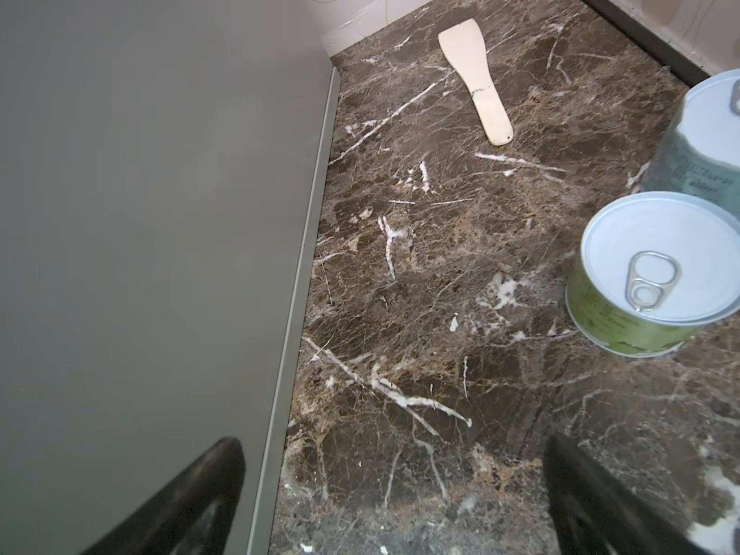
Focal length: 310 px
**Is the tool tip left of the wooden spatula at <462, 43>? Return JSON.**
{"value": true}

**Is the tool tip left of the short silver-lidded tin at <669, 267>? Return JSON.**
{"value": true}

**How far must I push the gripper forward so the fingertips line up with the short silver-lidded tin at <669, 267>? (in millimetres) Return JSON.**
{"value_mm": 85}

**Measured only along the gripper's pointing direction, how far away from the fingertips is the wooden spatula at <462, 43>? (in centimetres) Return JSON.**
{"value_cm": 40.7}

